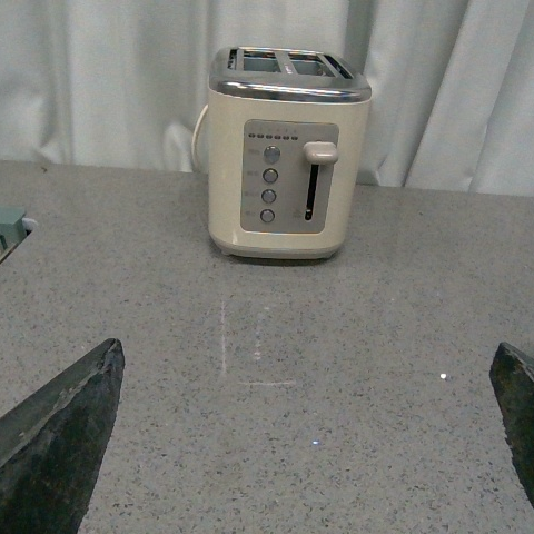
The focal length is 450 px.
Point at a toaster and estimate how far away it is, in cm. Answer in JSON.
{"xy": [288, 110], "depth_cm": 39.1}
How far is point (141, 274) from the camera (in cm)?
46.2
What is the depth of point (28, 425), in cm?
7.0
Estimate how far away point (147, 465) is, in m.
0.280
